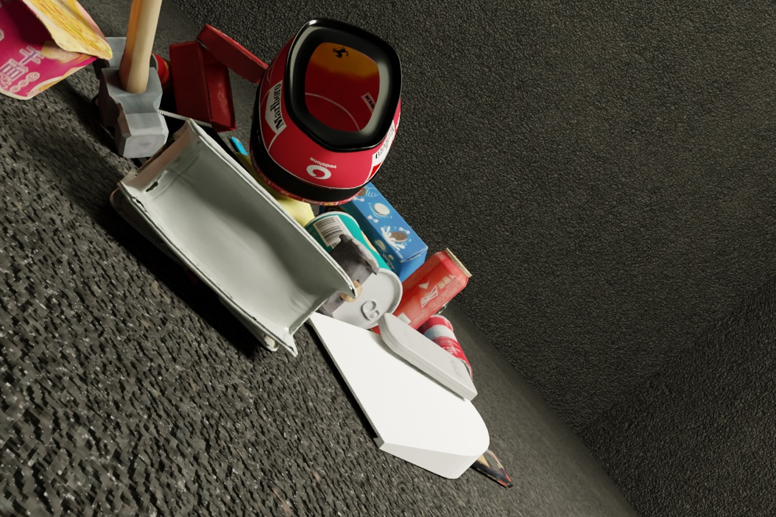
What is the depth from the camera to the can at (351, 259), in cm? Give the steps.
Edge pixels: (349, 214), (349, 323)
True size across the line of sight ≈ 14.9 cm
Apparent size = 323 - 214 = 109 px
Focal length ≈ 680 px
Distance = focal length * true size / apparent size = 680 * 14.9 / 109 = 93.0 cm
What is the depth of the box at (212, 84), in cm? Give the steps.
Edge pixels: (177, 43), (254, 83)
True size across the line of sight ≈ 13.5 cm
Apparent size = sqrt((254 - 177)^2 + (83 - 43)^2) = 87 px
Distance = focal length * true size / apparent size = 680 * 13.5 / 87 = 105.5 cm
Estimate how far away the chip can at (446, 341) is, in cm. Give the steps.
Edge pixels: (418, 327), (472, 374)
True size across the line of sight ≈ 13.0 cm
Apparent size = sqrt((472 - 418)^2 + (374 - 327)^2) = 72 px
Distance = focal length * true size / apparent size = 680 * 13.0 / 72 = 122.8 cm
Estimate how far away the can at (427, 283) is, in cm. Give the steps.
Edge pixels: (396, 316), (459, 260)
True size across the line of sight ≈ 12.5 cm
Apparent size = sqrt((459 - 396)^2 + (316 - 260)^2) = 84 px
Distance = focal length * true size / apparent size = 680 * 12.5 / 84 = 101.2 cm
